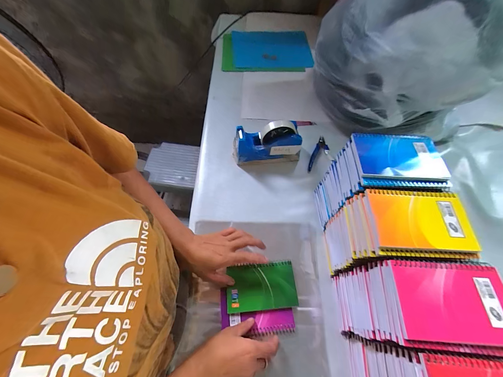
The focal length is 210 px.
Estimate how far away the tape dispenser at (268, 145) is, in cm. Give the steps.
Endpoints: (234, 144), (302, 139)
Physical size ≈ 16.6 cm
Size in pixels = √((302 - 234)² + (144 - 139)²) = 68 px
Distance from the camera = focal length · physical size / size in pixels = 210 · 16.6 / 68 = 51.3 cm
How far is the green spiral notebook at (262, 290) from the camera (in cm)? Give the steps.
Endpoints: (226, 291), (295, 283)
Physical size ≈ 13.3 cm
Size in pixels = √((295 - 226)² + (291 - 283)²) = 69 px
Distance from the camera = focal length · physical size / size in pixels = 210 · 13.3 / 69 = 40.5 cm
